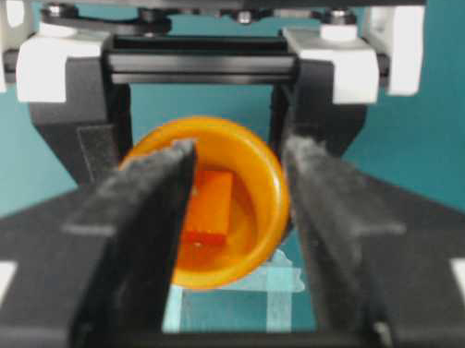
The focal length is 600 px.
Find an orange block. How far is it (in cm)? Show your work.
Location: (209, 207)
Opposite edges: (203, 244), (213, 171)
Size in the image = √((213 - 203)² + (244 - 171)²) = 74 px
Actual size ≈ 2.7 cm
Distance from the camera = focal length × actual size / size in the image = 600 × 2.7 / 74 = 21.9 cm
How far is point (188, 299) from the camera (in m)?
0.290
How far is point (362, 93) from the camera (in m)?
0.189
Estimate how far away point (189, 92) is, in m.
0.325
